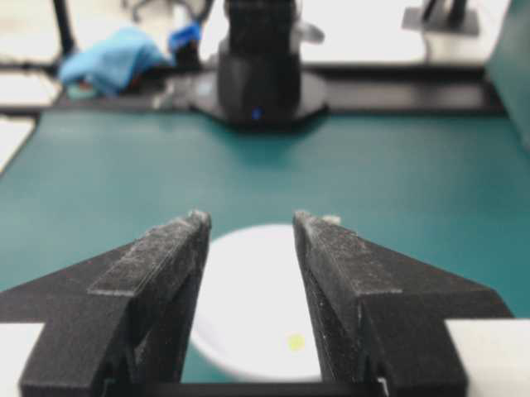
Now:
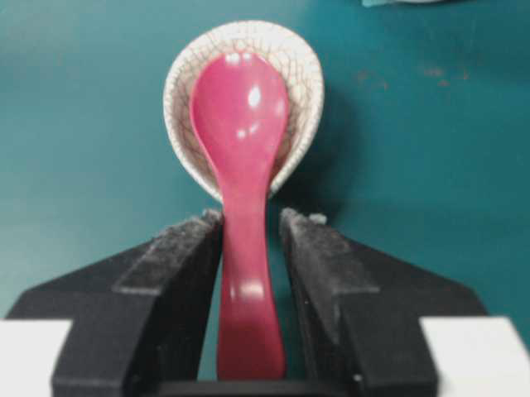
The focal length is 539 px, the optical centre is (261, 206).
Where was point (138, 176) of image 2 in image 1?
out of view
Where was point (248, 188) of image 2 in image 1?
out of view
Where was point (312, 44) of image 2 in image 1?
out of view
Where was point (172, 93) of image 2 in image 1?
out of view
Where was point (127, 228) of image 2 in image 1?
out of view
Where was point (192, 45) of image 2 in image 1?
out of view
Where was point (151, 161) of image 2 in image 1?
out of view
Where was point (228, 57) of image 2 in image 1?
out of view
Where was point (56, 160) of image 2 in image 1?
out of view
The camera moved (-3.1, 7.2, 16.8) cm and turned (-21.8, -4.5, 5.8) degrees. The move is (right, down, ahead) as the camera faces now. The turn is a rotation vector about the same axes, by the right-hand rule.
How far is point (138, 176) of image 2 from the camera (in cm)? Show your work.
Same point in image 1: out of view, so can't triangulate
Depth by eye ≈ 22.3 cm
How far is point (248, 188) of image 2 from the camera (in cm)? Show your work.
Same point in image 1: out of view, so can't triangulate
Depth by eye ≈ 18.2 cm
